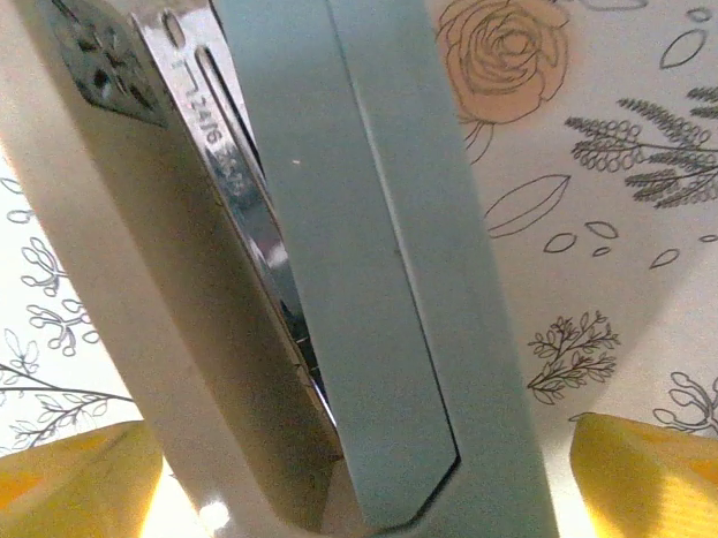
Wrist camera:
**Question:** If you measured from the camera, would the spot at pixel [589, 465] or the spot at pixel [315, 135] be closer?
**Answer:** spot at pixel [315, 135]

**Question:** If you measured from the camera, would the spot at pixel [158, 408] or the spot at pixel [575, 301] be closer?
**Answer:** spot at pixel [158, 408]

**Question:** If you measured from the camera, would the spot at pixel [463, 272] or the spot at pixel [671, 361] be closer?
**Answer:** spot at pixel [463, 272]

**Question:** please estimate depth for the spot at pixel [383, 331]
I need it in inches. Just the number.
**Answer:** 2.5

**Question:** The spot at pixel [589, 465] is how far from the spot at pixel [463, 272] in inches? Just the number.
**Answer:** 2.2

**Question:** How far is the spot at pixel [383, 331] to the spot at pixel [575, 301] in inches? Just the number.
**Answer:** 2.1

**Question:** Quick check: how far is the spot at pixel [671, 361] from the spot at pixel [158, 408] in inches? Just the number.
**Answer:** 4.0

